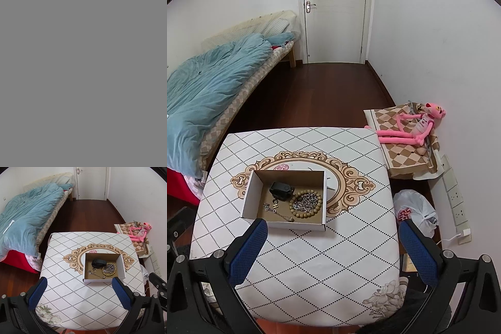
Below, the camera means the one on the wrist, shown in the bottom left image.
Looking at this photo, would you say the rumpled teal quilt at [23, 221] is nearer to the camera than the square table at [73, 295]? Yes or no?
no

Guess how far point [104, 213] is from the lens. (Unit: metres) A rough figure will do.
1.56

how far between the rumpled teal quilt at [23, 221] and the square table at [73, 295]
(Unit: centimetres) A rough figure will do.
55

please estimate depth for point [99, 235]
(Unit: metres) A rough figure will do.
0.51

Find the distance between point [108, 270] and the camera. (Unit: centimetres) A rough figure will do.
37

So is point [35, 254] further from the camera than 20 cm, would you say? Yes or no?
yes

